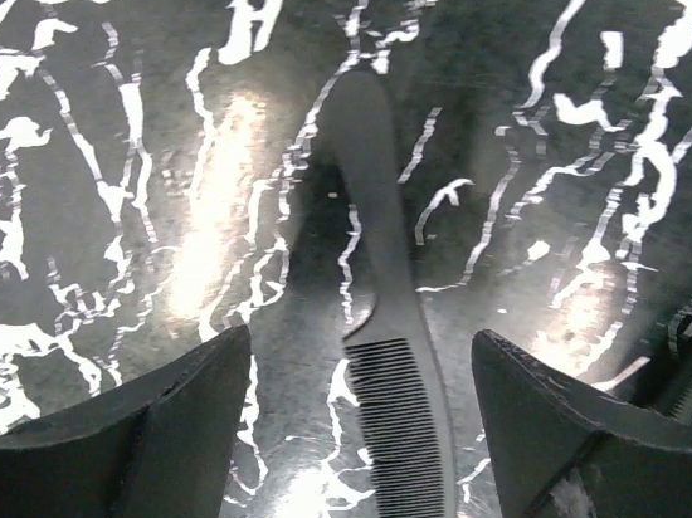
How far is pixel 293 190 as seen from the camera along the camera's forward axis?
170mm

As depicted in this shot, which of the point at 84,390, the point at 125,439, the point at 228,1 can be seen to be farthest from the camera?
the point at 84,390

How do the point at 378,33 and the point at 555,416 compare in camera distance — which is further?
the point at 378,33

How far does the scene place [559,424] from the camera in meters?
0.081

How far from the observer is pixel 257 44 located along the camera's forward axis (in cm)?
15.7

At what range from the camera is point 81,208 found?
0.175 meters

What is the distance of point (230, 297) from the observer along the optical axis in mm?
183

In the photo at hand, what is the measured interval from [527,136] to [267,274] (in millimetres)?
102

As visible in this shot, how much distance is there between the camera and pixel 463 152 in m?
0.164

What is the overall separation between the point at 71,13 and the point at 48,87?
2.4 centimetres

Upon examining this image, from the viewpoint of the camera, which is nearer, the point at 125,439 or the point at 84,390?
the point at 125,439

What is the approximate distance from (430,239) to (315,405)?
0.081 metres

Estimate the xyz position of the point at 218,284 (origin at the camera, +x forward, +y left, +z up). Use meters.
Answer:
(0.181, 0.047, -0.010)

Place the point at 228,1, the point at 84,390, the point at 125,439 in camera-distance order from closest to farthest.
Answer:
the point at 125,439, the point at 228,1, the point at 84,390

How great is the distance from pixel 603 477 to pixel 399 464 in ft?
0.490

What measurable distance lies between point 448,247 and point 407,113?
0.048m

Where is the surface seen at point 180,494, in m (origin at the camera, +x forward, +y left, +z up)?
(0.092, 0.031, -0.045)

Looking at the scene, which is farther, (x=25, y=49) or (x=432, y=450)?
(x=432, y=450)

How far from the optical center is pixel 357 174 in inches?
6.61

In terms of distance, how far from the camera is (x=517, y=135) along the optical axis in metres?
0.162

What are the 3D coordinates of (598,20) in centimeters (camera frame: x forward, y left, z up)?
(15.1, -7.9, 7.4)

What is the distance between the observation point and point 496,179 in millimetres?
167

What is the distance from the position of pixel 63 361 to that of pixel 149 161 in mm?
88
